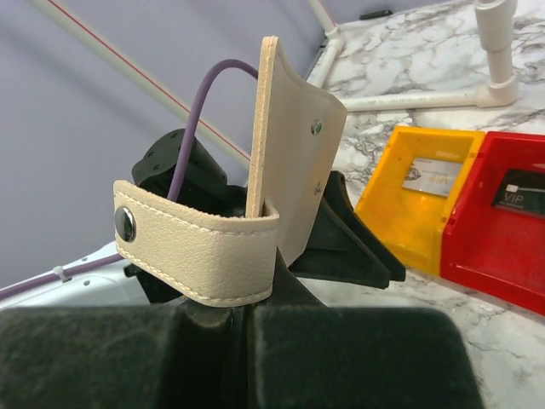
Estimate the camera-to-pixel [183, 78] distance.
approx. 66.0 cm
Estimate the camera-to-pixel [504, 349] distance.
approx. 36.1 cm
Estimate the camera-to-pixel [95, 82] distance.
approx. 56.2 cm
